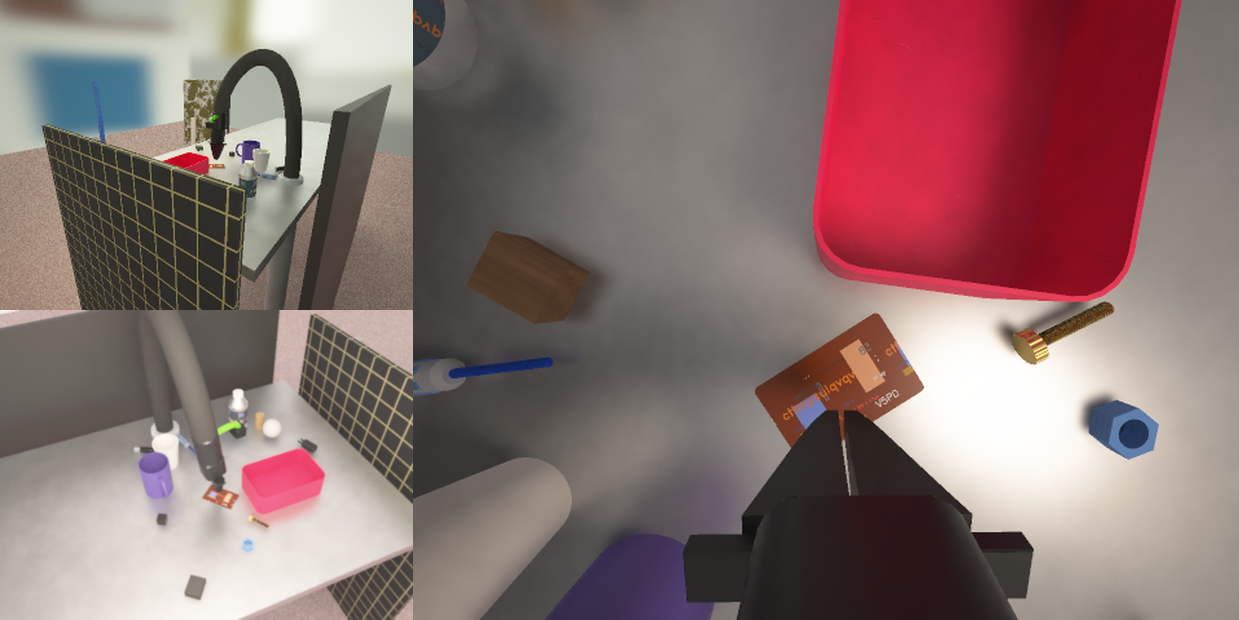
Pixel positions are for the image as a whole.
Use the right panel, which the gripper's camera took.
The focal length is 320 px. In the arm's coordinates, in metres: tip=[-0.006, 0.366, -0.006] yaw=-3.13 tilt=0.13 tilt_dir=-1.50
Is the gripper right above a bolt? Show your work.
Bolt: pixel (1036, 344)
Going straight down, the gripper lands at: (838, 400)
Error right in the picture ≈ 0.104 m
Error up in the picture ≈ 0.036 m
Picture right, in the arm's axes = (cos(yaw), sin(yaw)) = (cos(-3.13), sin(-3.13)) = (-1.000, -0.012)
Picture up, in the arm's axes = (-sin(yaw), cos(yaw)) = (0.012, -1.000)
Move = error right × picture right + error up × picture up = 0.104 × (-1.000, -0.012) + 0.036 × (0.012, -1.000) = (-0.104, -0.037) m
New position = tip + move = (-0.006, 0.366) + (-0.104, -0.037) = (-0.110, 0.329) m
Length of the move = √((-0.104)² + (-0.037)²) = 0.110 m
Lined up (within 0.02 m)? 0.110 ≥ 0.02, so no
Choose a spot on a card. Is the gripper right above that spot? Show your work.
Card: pixel (842, 380)
Going straight down, the gripper lands at: (838, 400)
Error right in the picture ≈ 0.003 m
Error up in the picture ≈ 0.012 m
Picture right, in the arm's axes = (cos(yaw), sin(yaw)) = (cos(-3.13), sin(-3.13)) = (-1.000, -0.012)
Picture up, in the arm's axes = (-sin(yaw), cos(yaw)) = (0.012, -1.000)
Move = error right × picture right + error up × picture up = 0.003 × (-1.000, -0.012) + 0.012 × (0.012, -1.000) = (-0.003, -0.012) m
New position = tip + move = (-0.006, 0.366) + (-0.003, -0.012) = (-0.009, 0.354) m
Length of the move = √((-0.003)² + (-0.012)²) = 0.012 m
Lined up (within 0.02 m)? 0.012 < 0.02, so yes
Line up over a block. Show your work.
Block: pixel (527, 278)
Going straight down, the gripper lands at: (838, 400)
Error right in the picture ≈ -0.160 m
Error up in the picture ≈ 0.070 m
Picture right, in the arm's axes = (cos(yaw), sin(yaw)) = (cos(-3.13), sin(-3.13)) = (-1.000, -0.012)
Picture up, in the arm's axes = (-sin(yaw), cos(yaw)) = (0.012, -1.000)
Move = error right × picture right + error up × picture up = -0.160 × (-1.000, -0.012) + 0.070 × (0.012, -1.000) = (0.161, -0.068) m
New position = tip + move = (-0.006, 0.366) + (0.161, -0.068) = (0.155, 0.298) m
Length of the move = √(0.161² + (-0.068)²) = 0.175 m
Lined up before the move (within 0.02 m)? 0.175 ≥ 0.02, so no
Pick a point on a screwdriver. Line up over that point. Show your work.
Screwdriver: pixel (456, 373)
Going straight down, the gripper lands at: (838, 400)
Error right in the picture ≈ -0.207 m
Error up in the picture ≈ 0.019 m
Picture right, in the arm's axes = (cos(yaw), sin(yaw)) = (cos(-3.13), sin(-3.13)) = (-1.000, -0.012)
Picture up, in the arm's axes = (-sin(yaw), cos(yaw)) = (0.012, -1.000)
Move = error right × picture right + error up × picture up = -0.207 × (-1.000, -0.012) + 0.019 × (0.012, -1.000) = (0.207, -0.017) m
New position = tip + move = (-0.006, 0.366) + (0.207, -0.017) = (0.201, 0.349) m
Length of the move = √(0.207² + (-0.017)²) = 0.208 m
Lined up before the move (within 0.02 m)? 0.208 ≥ 0.02, so no
